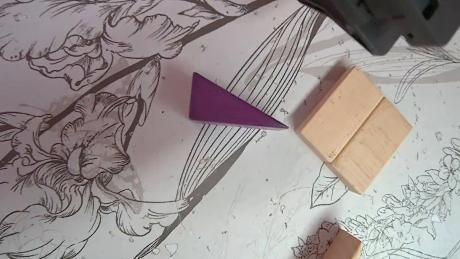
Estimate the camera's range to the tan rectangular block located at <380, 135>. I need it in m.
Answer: It's 0.205m away.
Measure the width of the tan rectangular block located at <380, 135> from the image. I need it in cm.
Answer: I'd put it at 2.9cm.
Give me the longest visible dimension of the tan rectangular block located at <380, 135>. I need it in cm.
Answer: It measures roughly 6.1cm.
